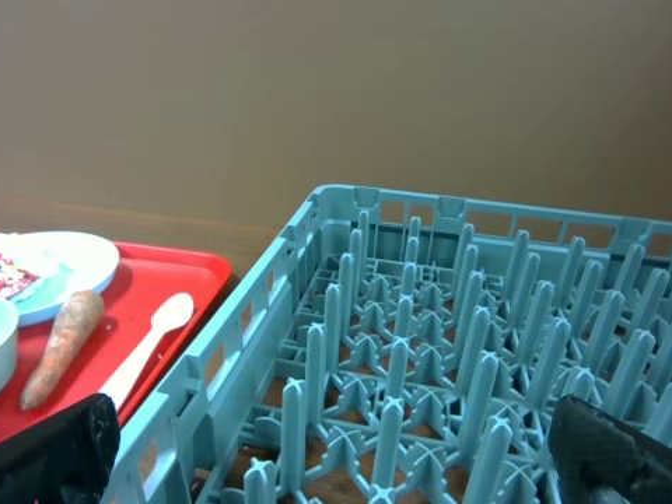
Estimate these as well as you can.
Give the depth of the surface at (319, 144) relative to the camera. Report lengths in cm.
59.3 centimeters.
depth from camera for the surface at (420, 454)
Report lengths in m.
0.281 meters.
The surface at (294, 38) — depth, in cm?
54.2 centimeters.
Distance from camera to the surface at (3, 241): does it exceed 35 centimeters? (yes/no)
Yes.
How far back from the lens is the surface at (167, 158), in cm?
63.3 centimeters.
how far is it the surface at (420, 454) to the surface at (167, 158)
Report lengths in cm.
52.3 centimeters.
